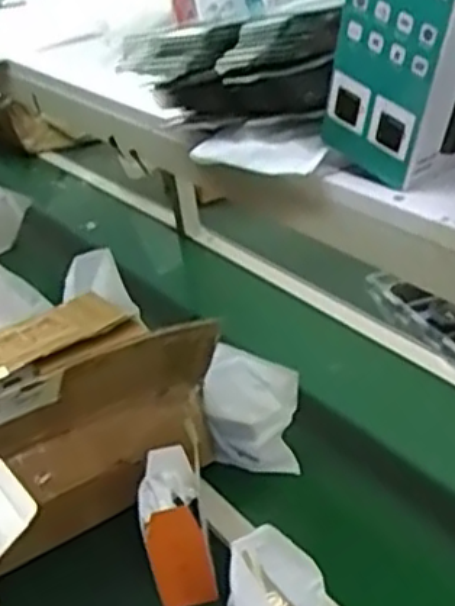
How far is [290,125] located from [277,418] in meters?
0.50

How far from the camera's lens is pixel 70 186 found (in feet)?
8.97

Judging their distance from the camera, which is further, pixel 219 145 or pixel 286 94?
pixel 219 145

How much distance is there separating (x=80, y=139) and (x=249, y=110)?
194.7cm

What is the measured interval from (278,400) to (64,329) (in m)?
0.33

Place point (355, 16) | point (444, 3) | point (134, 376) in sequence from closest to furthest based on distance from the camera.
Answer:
point (444, 3), point (355, 16), point (134, 376)

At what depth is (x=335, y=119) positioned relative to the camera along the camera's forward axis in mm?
641

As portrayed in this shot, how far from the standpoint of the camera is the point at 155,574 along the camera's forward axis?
90.5 cm

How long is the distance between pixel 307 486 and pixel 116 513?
0.25m

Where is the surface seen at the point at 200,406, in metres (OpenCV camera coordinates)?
(-0.036, 0.141, 1.139)

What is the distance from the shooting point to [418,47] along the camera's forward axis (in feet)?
1.84

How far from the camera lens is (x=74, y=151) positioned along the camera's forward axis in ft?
8.72

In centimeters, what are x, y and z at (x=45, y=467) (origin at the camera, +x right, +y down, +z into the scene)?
(-21.3, 19.4, 99.1)

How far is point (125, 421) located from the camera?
3.390 ft

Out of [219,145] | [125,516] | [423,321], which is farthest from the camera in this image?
[423,321]

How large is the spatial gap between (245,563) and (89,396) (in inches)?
10.93

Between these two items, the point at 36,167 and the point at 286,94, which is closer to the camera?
the point at 286,94

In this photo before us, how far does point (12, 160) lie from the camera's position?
2.74m

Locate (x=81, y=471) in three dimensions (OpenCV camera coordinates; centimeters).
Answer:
(-17.6, 20.5, 102.0)

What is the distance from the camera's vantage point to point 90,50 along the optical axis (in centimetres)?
125.4

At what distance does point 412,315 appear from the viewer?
4.653 feet

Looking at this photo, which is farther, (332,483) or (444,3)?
(332,483)

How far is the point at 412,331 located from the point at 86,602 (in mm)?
713
